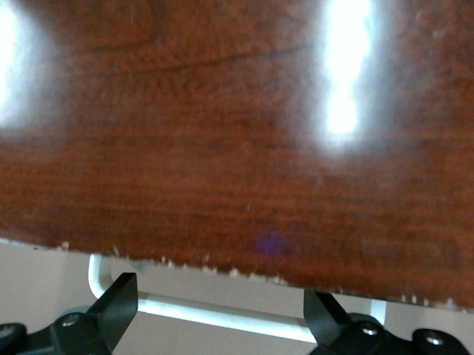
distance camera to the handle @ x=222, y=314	15.4 cm.
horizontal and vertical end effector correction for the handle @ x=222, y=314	Right by 0.1 cm; down by 0.9 cm.
